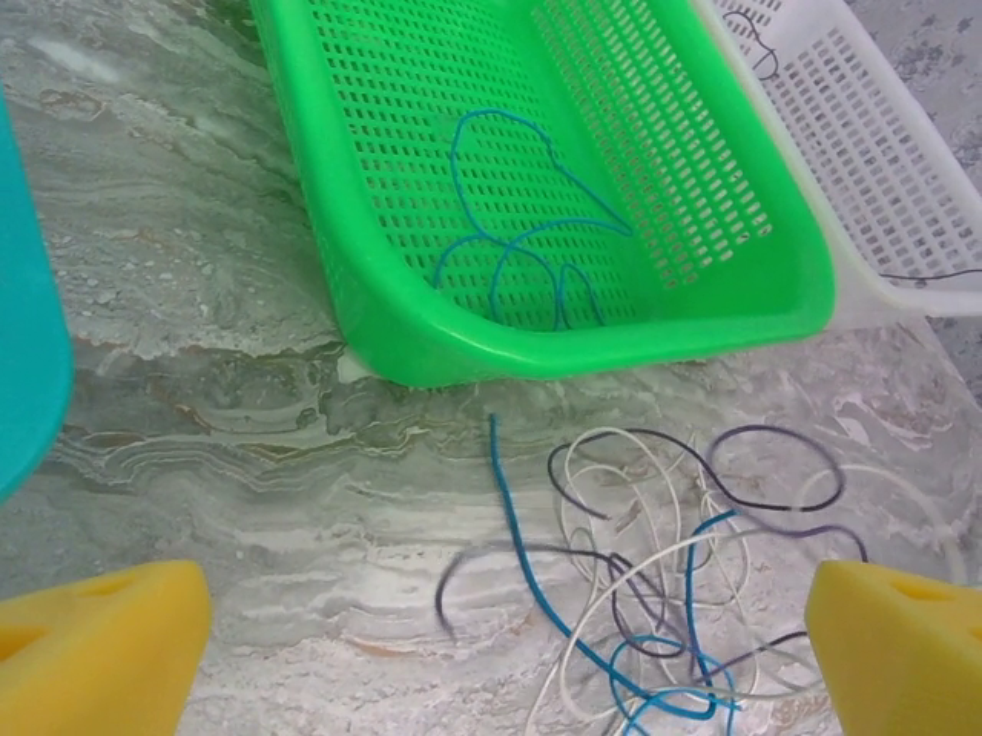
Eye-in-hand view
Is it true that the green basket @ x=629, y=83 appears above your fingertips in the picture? Yes
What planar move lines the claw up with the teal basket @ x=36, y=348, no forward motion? Left: 0.084 m, up: 0.029 m
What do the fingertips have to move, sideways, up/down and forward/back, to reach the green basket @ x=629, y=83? Right: 0.077 m, up: 0.071 m, forward: 0.348 m
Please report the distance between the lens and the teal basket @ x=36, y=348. 0.107 m
